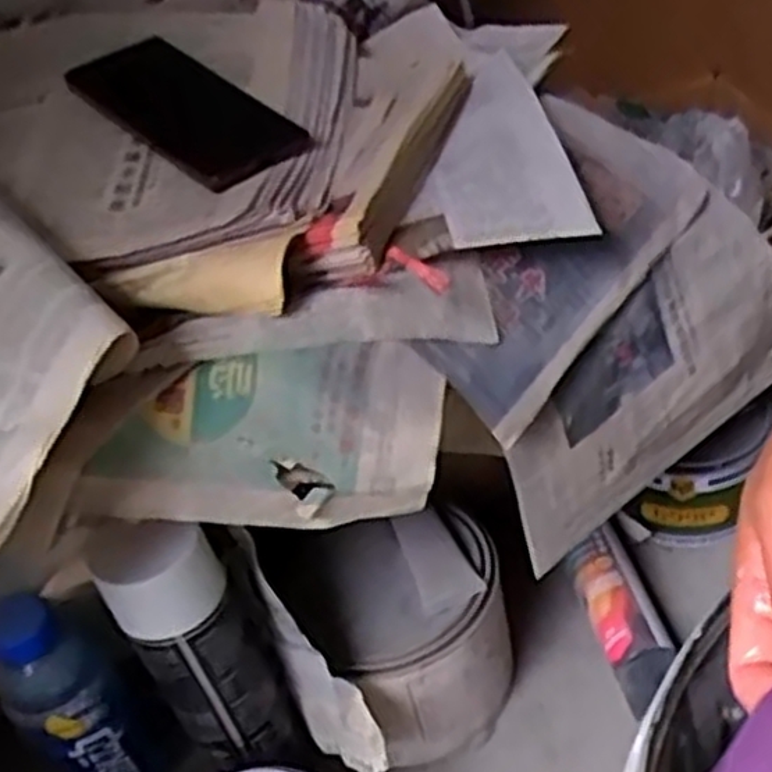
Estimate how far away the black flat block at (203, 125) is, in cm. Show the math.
Edges: (65, 73), (311, 147)
Real span ≈ 16.3 cm
Span in pixels = √((311 - 65)² + (147 - 73)²) = 257 px
Focal length ≈ 990 px
Depth = focal length × real span / span in pixels = 990 × 16.3 / 257 = 62.8 cm
